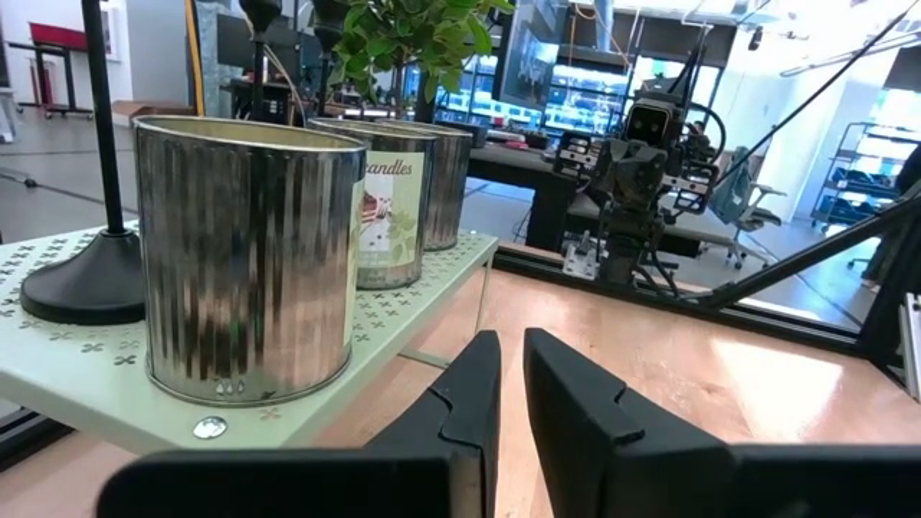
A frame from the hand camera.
The Euclidean distance from the gripper fingertips to the paper label located at 386,216 is 163 millimetres.
